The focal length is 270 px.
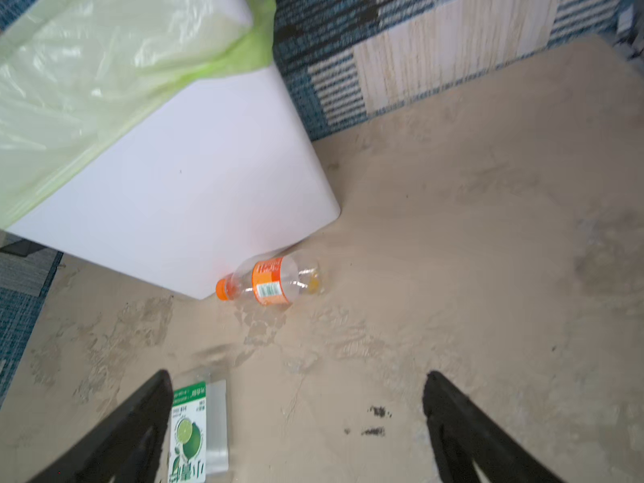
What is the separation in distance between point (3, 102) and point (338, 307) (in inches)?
13.18

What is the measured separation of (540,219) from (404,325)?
0.596ft

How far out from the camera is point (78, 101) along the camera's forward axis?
166mm

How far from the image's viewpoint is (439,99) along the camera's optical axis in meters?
0.430

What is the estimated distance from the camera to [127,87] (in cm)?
17.0

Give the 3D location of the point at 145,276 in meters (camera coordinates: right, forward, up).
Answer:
(-0.227, 0.331, -0.042)

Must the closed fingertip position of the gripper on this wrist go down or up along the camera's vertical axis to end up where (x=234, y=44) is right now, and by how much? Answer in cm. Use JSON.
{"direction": "up", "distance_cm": 17.9}

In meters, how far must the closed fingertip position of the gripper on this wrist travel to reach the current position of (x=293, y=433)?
0.262

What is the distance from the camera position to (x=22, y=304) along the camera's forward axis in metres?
0.600

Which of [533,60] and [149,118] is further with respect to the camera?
[533,60]

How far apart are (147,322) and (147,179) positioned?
319mm

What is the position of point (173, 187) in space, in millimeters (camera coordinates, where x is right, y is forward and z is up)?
(-144, 251, 49)

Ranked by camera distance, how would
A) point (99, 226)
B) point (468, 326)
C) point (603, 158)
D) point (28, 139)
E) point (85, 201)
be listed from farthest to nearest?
point (603, 158)
point (468, 326)
point (99, 226)
point (85, 201)
point (28, 139)

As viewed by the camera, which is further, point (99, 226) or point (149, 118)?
point (99, 226)

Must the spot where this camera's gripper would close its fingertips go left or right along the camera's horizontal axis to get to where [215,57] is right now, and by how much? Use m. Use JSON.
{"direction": "left", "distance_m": 0.066}

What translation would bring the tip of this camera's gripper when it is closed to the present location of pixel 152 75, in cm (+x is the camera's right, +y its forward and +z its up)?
(-10.4, 7.7, 15.4)

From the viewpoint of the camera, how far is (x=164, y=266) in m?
0.331

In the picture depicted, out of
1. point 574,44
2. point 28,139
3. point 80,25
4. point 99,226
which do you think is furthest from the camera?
point 574,44

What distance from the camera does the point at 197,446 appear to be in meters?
0.294

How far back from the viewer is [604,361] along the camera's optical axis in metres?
0.255

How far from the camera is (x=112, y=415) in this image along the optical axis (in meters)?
0.069

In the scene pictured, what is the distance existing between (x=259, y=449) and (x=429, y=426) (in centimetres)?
29.2

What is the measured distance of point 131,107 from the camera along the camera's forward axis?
0.183 m

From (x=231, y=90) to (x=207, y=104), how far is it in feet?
0.071

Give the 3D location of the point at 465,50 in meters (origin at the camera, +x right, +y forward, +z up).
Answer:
(0.205, 0.409, 0.257)

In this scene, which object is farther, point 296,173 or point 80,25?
point 296,173

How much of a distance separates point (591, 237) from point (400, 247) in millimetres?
179
